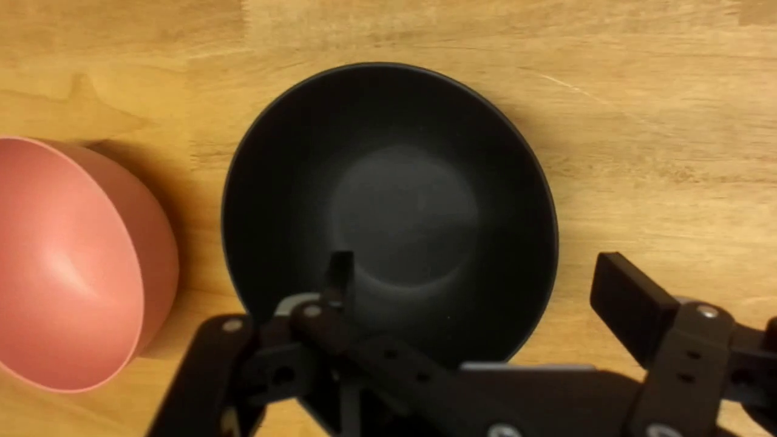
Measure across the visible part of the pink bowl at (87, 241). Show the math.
Actual size ≈ 16.1 cm
Edges: (89, 150), (89, 389)
Size in the image = 389 − 150 = 239 px
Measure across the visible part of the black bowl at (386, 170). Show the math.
Actual size ≈ 17.0 cm
Edges: (230, 169), (557, 245)
Size in the image = √((557 − 230)² + (245 − 169)²) = 336 px
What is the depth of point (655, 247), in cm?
25.0
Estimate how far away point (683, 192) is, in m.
0.241
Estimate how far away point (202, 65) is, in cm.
29.6
